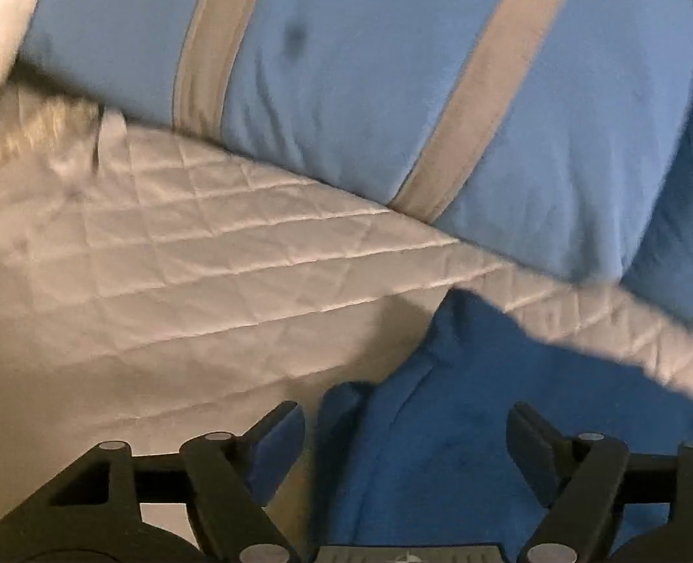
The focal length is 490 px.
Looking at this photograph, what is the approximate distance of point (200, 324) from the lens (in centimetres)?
26.9

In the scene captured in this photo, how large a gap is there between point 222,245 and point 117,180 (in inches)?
4.12

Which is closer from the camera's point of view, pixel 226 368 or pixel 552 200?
pixel 226 368

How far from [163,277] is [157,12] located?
0.197 meters

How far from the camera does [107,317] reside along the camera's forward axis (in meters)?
0.252

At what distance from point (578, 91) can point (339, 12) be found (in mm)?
181

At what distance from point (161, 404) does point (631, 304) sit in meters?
0.392

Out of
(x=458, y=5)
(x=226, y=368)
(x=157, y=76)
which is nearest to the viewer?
(x=226, y=368)

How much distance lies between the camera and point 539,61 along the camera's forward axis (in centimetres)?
30.4

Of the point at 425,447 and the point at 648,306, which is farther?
the point at 648,306

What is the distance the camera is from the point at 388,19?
0.986 feet

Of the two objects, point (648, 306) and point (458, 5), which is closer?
point (458, 5)

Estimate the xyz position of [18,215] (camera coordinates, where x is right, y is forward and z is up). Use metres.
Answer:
(-0.225, 0.273, 0.046)

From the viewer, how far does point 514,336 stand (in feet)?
0.965

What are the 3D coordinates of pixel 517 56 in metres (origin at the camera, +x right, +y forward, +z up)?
(0.117, 0.304, 0.163)

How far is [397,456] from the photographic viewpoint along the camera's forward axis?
21.2 cm

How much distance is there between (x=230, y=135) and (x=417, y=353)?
9.11 inches

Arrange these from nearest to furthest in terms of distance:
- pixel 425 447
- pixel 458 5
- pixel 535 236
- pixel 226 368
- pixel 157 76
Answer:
pixel 425 447, pixel 226 368, pixel 458 5, pixel 157 76, pixel 535 236

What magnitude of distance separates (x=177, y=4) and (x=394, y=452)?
1.071 ft

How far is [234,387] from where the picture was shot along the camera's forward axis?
0.246 metres

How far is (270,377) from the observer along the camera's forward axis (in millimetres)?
257

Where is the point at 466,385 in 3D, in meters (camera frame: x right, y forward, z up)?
(0.064, 0.252, -0.056)

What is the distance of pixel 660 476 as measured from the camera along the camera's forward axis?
7.7 centimetres
